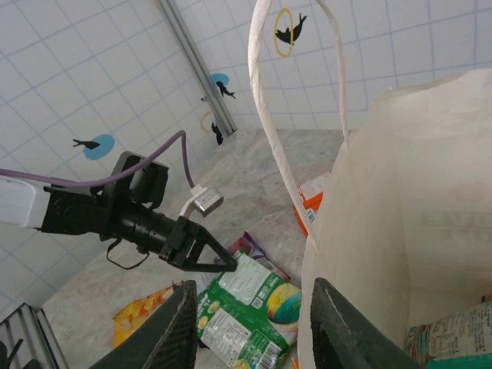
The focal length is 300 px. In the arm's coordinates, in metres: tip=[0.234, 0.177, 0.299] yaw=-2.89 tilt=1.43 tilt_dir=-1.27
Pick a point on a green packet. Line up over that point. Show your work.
Green packet: at (250, 307)
Spot straight below the gripper: (304, 364)
Offset right in the image ~ -0.111 m
Offset up in the image ~ 0.176 m
Image right, in the arm's axes = (cos(yaw), sin(yaw)) = (cos(-2.89), sin(-2.89)) = (-0.969, -0.249)
Image up, in the arm's axes = (-sin(yaw), cos(yaw)) = (0.249, -0.969)
Move = offset right * image right + offset up * image up = -0.111 * (-0.969, -0.249) + 0.176 * (0.249, -0.969) = (0.151, -0.143) m
Target = tip + move = (0.234, 0.177) + (0.151, -0.143) = (0.385, 0.034) m
Distance to move = sqrt(0.151**2 + (-0.143)**2) = 0.208 m
Lined up before the move (within 0.02 m)? 0.208 >= 0.02, so no
